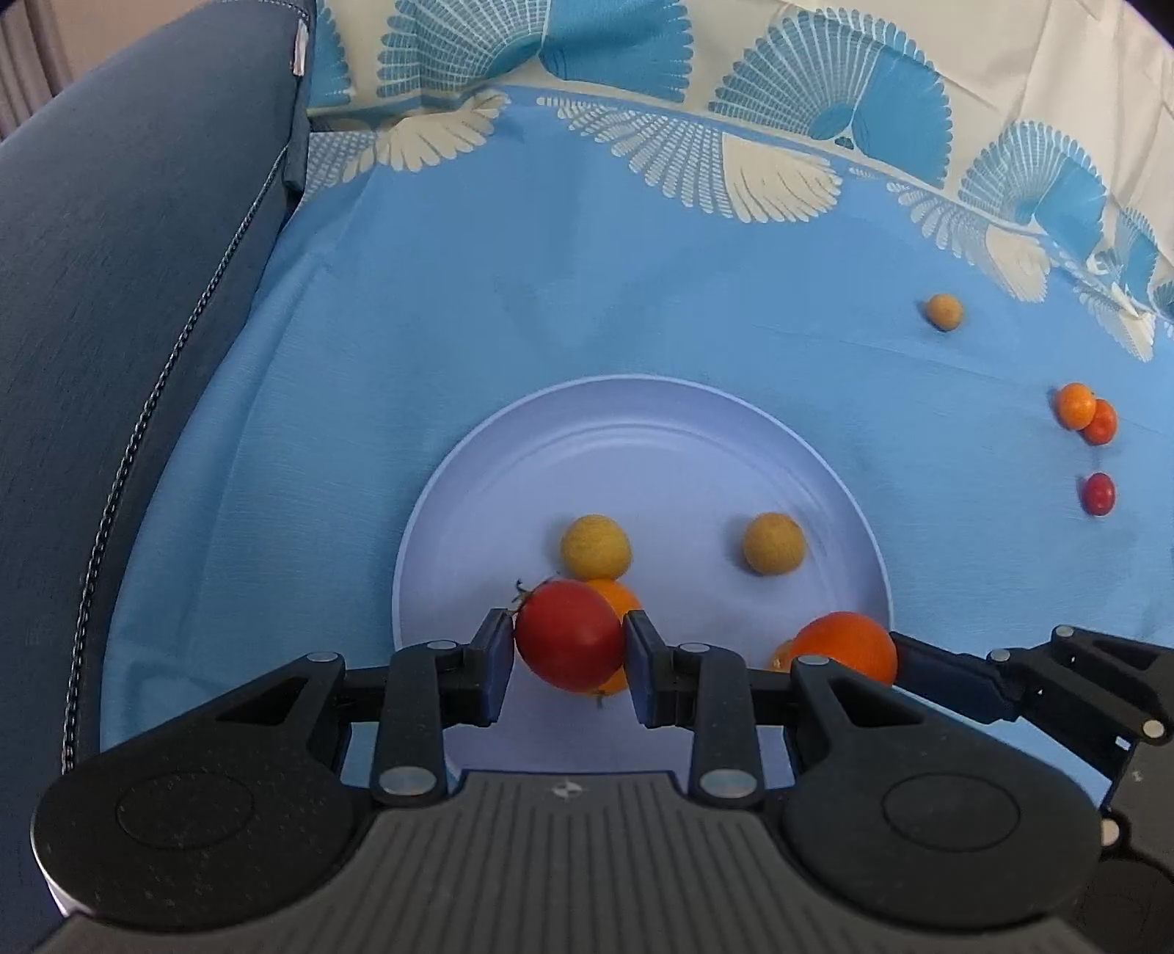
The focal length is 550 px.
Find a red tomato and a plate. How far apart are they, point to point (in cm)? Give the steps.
Red tomato: at (569, 634), depth ≈ 13.7 cm
Plate: at (679, 461), depth ≈ 23.3 cm
Offset across the image ≈ 6.8 cm
Depth offset = 23.3 − 13.7 = 9.6 cm
Total distance = √(offset across the image² + depth offset²) = √(6.8² + 9.6²) = 11.8 cm
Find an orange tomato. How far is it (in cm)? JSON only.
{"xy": [853, 641], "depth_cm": 15.1}
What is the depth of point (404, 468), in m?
0.221
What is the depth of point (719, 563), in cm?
21.6
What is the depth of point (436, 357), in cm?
25.2
